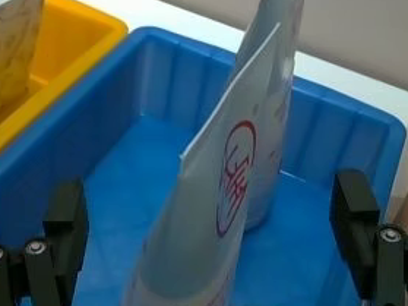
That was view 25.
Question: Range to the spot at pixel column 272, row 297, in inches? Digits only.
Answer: 12.2

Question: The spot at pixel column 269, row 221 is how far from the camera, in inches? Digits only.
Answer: 13.4

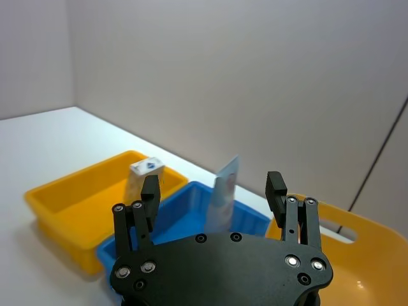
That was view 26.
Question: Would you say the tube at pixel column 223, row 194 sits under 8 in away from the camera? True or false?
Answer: false

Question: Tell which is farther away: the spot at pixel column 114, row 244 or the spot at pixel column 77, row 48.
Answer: spot at pixel column 77, row 48

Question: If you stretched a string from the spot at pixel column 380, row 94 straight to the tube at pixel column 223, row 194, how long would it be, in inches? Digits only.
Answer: 13.0

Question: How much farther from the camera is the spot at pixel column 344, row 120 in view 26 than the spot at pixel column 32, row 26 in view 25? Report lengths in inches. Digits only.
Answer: 5.6

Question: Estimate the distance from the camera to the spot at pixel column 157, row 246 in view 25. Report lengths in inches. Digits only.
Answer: 6.2

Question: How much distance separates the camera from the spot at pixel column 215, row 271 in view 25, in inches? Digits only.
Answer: 7.1

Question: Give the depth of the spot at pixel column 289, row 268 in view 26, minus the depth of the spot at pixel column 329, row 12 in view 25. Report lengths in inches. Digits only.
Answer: -15.2

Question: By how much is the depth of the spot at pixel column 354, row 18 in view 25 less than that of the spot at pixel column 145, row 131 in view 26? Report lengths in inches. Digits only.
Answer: 11.6

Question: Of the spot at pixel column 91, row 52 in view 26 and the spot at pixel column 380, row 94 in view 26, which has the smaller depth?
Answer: spot at pixel column 380, row 94 in view 26

